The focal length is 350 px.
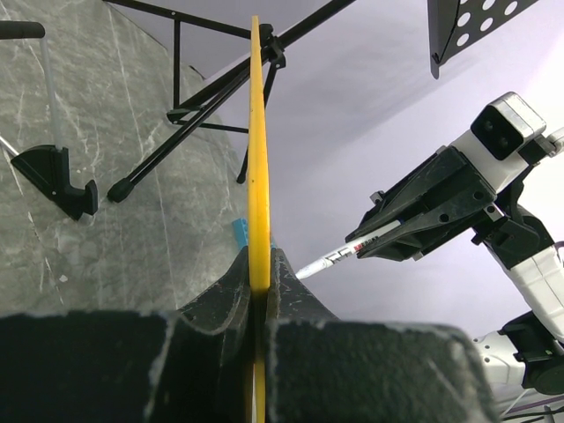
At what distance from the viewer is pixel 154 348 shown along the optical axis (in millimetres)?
32

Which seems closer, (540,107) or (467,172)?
(467,172)

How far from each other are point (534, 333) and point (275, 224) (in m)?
0.561

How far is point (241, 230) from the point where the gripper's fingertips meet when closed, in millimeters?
497

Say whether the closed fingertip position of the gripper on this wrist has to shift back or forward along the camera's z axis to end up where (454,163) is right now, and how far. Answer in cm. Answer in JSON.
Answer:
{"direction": "forward", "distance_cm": 14.5}

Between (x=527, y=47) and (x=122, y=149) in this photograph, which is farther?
(x=527, y=47)

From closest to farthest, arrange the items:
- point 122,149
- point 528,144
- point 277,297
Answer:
point 277,297
point 528,144
point 122,149

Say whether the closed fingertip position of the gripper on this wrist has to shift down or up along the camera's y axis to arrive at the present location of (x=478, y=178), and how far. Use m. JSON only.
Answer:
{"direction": "up", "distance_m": 0.048}

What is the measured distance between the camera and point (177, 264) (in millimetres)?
433

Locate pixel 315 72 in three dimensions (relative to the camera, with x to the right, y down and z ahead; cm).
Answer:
(8.5, -35.0, 85.3)

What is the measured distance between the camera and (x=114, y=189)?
0.368m

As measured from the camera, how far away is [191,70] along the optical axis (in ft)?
2.811

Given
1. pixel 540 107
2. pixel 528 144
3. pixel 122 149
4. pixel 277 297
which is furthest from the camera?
pixel 540 107

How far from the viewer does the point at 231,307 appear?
8.2 centimetres

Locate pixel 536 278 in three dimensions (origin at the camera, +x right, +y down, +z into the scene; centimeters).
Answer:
(31.1, 7.9, 41.5)

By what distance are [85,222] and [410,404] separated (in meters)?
0.358

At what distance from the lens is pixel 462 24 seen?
0.552 meters

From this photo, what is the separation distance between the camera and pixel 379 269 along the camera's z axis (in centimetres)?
82.1

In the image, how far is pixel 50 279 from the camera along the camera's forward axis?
0.884 feet

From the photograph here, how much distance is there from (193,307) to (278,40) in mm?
504

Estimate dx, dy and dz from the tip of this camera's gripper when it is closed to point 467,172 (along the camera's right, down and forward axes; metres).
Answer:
(0.167, -0.054, 0.147)

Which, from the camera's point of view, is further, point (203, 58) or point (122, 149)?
point (203, 58)

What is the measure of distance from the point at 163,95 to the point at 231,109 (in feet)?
1.005

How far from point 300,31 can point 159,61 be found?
0.318 meters

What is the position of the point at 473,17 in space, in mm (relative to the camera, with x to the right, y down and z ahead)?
(311, -317, 550)

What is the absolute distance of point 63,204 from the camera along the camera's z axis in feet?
1.005

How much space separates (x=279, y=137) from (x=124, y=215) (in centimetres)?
55.6
